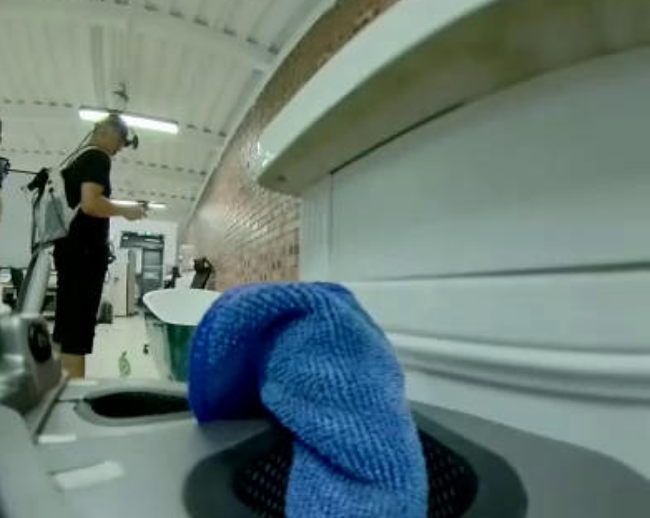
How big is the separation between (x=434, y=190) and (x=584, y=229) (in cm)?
7.8

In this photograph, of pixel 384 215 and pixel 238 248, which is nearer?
pixel 384 215

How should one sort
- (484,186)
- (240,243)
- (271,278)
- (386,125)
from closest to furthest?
(484,186), (386,125), (271,278), (240,243)

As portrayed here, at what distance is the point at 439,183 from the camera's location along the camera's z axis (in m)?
0.128

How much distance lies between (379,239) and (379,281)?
0.027m

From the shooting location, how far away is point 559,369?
0.071 metres

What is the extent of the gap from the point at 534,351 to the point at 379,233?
0.112 m

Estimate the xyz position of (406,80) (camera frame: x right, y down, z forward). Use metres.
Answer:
(0.038, -0.090, 0.108)

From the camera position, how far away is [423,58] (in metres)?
0.093

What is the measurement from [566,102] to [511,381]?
0.436 feet

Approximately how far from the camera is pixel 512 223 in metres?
0.094

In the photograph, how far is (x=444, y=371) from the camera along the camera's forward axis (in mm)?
119

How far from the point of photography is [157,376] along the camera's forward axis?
1796 mm

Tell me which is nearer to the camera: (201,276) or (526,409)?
(526,409)

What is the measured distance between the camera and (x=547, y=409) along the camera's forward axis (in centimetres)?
7.3

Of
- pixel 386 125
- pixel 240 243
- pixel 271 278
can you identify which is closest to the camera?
pixel 386 125

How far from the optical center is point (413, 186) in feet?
0.469

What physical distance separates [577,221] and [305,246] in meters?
0.205

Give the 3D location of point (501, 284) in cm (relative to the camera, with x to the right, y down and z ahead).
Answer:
(7.9, 1.1, 9.6)

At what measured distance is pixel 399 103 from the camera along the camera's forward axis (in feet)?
0.412

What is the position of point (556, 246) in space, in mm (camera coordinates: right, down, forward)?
(94, -7, 78)

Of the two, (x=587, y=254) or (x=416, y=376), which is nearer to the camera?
(x=587, y=254)

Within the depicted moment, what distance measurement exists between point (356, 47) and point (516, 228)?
0.136 m
